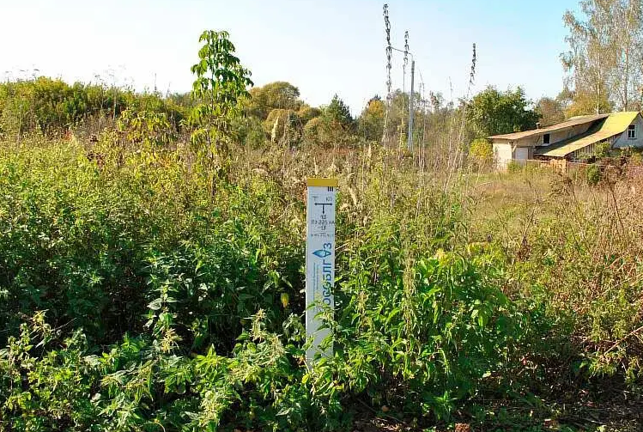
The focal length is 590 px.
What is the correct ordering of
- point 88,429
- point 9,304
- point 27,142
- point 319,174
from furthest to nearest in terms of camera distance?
point 27,142 → point 319,174 → point 9,304 → point 88,429

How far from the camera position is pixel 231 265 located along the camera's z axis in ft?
11.2

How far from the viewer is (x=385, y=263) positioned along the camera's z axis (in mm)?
3288

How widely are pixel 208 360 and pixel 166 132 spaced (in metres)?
3.02

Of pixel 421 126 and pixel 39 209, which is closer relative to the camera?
pixel 39 209

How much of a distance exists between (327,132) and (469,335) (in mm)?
3876

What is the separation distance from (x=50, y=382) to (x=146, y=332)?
37.5 inches

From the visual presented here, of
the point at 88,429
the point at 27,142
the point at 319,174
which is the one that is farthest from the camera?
the point at 27,142

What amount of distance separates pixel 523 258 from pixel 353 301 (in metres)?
1.59

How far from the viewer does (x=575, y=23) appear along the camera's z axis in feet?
110

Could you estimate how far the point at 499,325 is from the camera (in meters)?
2.97

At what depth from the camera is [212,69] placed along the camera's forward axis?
4934 mm

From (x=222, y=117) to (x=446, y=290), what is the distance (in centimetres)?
270

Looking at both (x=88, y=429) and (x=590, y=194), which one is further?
(x=590, y=194)

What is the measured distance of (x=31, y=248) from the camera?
140 inches

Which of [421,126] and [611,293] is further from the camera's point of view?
[421,126]

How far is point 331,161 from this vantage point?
4958mm

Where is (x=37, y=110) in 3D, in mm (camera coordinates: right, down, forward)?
(-5002, -1866, 10584)

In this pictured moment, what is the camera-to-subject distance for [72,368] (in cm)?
273

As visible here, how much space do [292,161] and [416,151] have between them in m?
1.07

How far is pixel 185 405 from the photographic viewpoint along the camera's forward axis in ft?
9.12

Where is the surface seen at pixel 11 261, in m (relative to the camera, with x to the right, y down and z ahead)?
(-1.72, 0.25, 3.37)

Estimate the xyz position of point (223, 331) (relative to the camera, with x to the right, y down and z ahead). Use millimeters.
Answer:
(-590, 700, 3626)
